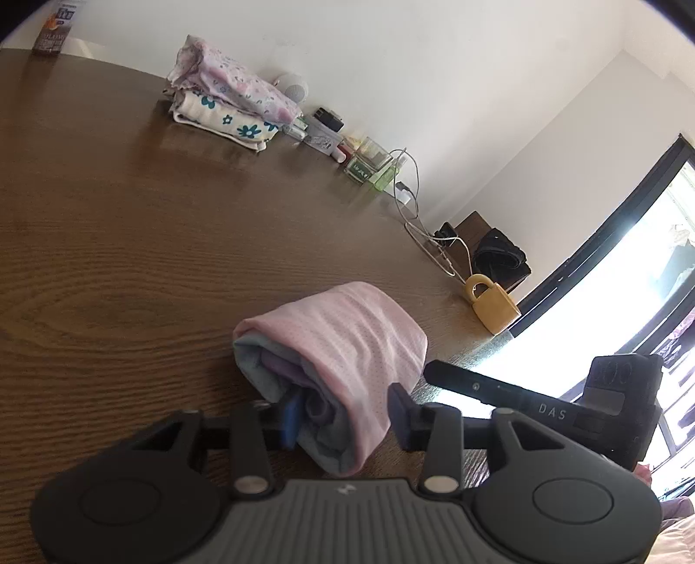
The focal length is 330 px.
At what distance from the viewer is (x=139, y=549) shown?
35mm

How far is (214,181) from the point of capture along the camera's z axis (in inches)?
11.34

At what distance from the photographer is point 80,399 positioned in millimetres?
96

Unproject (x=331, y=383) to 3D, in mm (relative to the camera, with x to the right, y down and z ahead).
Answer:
(-7, 30, 138)

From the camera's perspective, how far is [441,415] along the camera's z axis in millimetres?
98

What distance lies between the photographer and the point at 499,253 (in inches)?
49.27

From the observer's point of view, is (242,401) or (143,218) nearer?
(242,401)

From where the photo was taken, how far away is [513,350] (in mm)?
740

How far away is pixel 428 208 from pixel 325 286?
4.324 feet

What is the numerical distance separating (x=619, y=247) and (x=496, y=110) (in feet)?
3.292

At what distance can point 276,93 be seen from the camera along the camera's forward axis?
1.268ft

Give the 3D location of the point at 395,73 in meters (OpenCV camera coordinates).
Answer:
(0.136, -0.678, 0.717)

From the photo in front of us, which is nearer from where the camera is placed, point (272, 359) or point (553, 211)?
point (272, 359)

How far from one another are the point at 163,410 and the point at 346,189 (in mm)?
587

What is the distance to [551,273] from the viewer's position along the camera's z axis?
1.443 meters

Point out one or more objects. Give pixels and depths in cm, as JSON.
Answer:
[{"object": "brown wooden table", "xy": [130, 239], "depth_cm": 16.8}, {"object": "folded pink garment", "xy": [347, 339], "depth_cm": 17.0}, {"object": "yellow mug", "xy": [491, 308], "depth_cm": 66.0}]

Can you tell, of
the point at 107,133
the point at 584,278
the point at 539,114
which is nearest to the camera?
the point at 107,133

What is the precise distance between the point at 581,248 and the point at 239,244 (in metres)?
1.743
